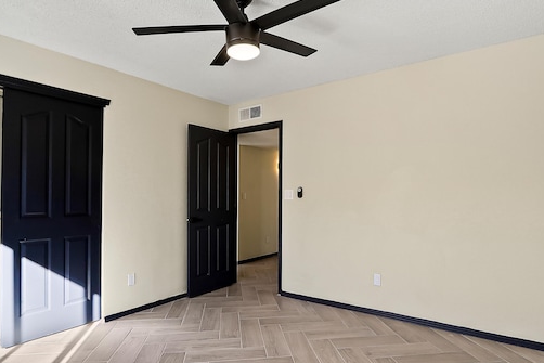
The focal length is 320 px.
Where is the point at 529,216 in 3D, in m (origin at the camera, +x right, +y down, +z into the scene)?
(2.06, 0.28, 2.60)

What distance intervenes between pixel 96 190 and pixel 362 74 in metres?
2.95

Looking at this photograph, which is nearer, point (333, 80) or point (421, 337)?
point (421, 337)

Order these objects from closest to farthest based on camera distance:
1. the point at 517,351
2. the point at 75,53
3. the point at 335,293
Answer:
1. the point at 517,351
2. the point at 75,53
3. the point at 335,293

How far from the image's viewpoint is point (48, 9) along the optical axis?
90.2 inches

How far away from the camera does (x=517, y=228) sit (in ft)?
8.65

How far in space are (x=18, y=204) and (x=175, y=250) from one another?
163 centimetres

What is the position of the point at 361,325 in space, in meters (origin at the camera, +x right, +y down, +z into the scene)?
(0.86, 1.38, 3.05)

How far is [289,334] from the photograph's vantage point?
2842mm

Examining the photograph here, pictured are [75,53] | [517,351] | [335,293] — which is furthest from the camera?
[335,293]

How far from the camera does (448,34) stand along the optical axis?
264cm

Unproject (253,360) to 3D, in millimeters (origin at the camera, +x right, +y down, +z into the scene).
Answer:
(-142, 1341, 2372)

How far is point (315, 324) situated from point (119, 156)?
2.59 m

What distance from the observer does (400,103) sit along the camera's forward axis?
327 cm

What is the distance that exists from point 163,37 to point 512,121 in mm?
2921

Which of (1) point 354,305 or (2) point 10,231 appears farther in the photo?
(1) point 354,305

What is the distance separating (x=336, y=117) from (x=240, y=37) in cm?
197

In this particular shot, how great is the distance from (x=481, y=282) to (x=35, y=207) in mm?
3890

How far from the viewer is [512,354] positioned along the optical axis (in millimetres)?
2452

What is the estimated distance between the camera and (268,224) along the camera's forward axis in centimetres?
662

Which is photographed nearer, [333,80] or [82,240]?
[82,240]

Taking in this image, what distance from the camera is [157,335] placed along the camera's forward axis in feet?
9.25

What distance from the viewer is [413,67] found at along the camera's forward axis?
3.20 metres
